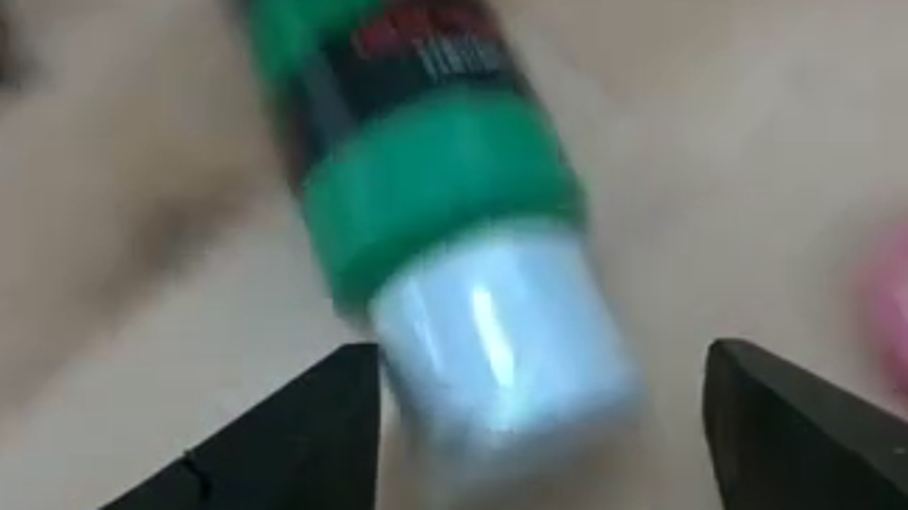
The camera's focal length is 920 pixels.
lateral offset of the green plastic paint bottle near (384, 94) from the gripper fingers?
Left by 0.020m
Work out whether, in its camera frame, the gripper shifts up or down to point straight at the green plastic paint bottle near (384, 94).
Up
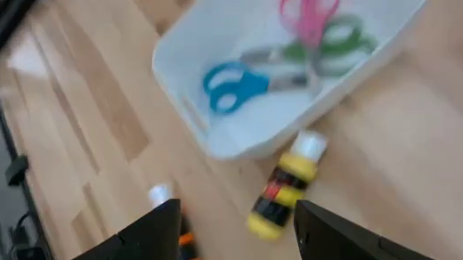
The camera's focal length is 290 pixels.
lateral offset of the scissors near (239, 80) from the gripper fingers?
Right by 0.020m
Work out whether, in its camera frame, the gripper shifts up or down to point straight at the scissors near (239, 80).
Up
